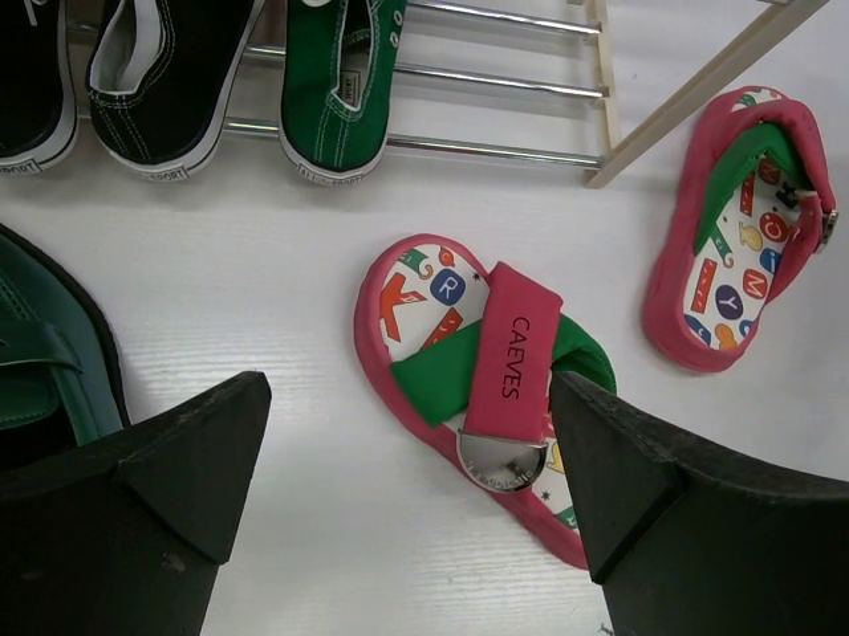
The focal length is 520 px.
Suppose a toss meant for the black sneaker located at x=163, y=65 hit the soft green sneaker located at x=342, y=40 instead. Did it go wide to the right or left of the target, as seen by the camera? right
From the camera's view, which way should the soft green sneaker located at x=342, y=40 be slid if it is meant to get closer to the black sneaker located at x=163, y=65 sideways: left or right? left
